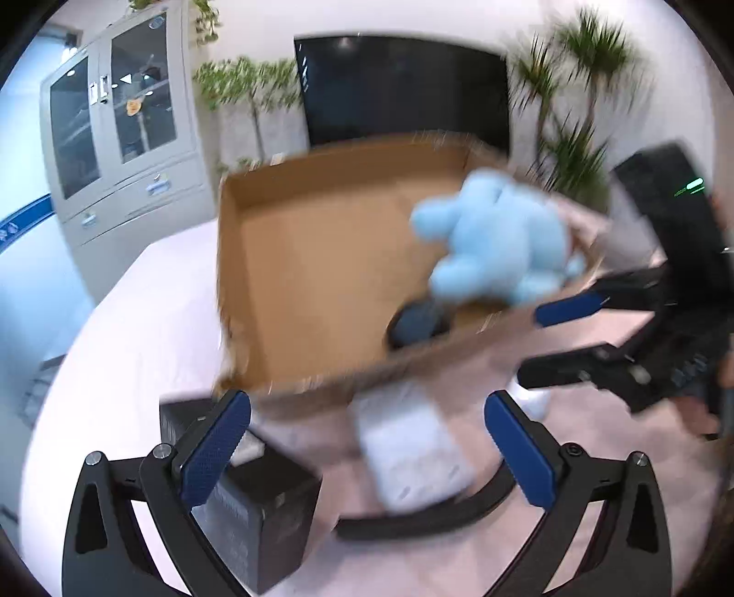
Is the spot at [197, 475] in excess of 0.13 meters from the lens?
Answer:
No
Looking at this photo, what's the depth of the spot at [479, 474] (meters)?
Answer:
About 0.178 meters
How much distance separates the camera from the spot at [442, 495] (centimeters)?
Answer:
About 14.8 centimeters
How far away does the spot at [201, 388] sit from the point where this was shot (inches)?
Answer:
About 10.4 inches
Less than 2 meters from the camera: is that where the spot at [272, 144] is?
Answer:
Yes
